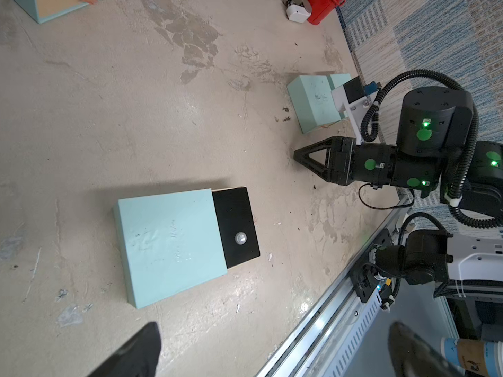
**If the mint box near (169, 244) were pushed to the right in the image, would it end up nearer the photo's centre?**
Yes.

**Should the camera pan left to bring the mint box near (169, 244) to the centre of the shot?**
Yes.

